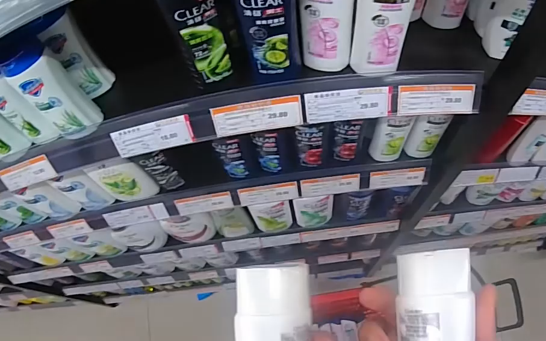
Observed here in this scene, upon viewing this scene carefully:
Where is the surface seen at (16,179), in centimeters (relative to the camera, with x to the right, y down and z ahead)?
(-35.0, -0.9, 42.1)

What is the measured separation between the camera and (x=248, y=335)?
190 mm

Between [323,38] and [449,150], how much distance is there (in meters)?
0.274

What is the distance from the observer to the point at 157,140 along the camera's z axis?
1.346 feet

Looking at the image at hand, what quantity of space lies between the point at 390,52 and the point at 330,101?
0.083m

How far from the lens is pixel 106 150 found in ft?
1.353

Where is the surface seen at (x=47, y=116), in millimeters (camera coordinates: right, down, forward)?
(-250, -74, 358)

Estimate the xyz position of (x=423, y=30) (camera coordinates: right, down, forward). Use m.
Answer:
(0.186, -0.191, 0.427)

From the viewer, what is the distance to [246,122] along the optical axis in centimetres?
40.2

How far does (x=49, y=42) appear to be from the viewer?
0.332 metres

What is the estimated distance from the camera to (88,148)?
408mm

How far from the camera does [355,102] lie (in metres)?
0.391

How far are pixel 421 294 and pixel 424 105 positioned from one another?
0.864 ft

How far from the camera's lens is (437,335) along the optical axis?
17.9cm

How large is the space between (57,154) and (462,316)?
452mm

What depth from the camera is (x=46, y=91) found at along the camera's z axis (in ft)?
1.066
